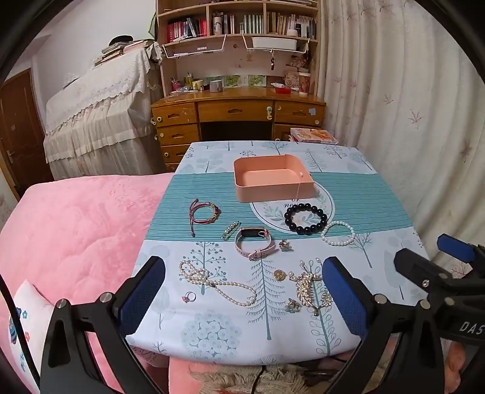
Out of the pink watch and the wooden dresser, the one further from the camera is the wooden dresser.
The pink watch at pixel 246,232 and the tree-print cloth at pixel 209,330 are 18.8 centimeters apart.
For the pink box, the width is 18.7 centimeters.
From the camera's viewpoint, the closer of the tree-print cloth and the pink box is the tree-print cloth.
